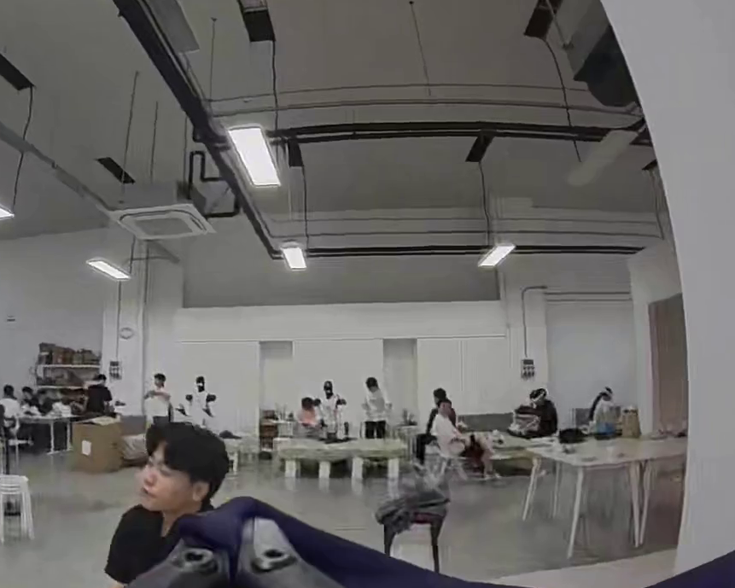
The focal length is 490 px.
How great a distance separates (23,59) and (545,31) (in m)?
6.259

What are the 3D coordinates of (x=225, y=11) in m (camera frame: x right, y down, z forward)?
(-1.348, -3.114, 4.594)

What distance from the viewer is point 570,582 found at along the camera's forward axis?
2879mm

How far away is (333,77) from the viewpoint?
5944 millimetres

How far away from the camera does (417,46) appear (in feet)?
18.053

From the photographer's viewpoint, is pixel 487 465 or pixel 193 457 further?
pixel 487 465

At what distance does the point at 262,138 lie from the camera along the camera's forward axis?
3859mm

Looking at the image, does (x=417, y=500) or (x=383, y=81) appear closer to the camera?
(x=417, y=500)

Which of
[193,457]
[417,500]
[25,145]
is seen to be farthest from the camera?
[25,145]

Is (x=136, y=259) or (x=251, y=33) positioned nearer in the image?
(x=251, y=33)

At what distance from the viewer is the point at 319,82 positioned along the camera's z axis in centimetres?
602.6

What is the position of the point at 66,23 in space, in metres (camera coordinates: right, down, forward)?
(-3.042, -3.083, 4.066)

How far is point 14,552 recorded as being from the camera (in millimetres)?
2668

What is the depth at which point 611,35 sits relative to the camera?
8.590ft

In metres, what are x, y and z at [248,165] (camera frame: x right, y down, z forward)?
(-1.058, -1.203, 4.331)

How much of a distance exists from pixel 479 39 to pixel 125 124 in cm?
495.2

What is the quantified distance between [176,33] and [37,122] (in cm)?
278.6

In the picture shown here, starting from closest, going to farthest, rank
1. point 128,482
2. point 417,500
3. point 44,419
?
point 417,500, point 128,482, point 44,419

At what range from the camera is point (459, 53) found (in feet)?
18.473

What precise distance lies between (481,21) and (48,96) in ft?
18.166

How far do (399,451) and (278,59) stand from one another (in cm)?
574.1

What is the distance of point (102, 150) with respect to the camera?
6.741 metres

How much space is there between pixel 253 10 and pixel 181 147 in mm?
3089
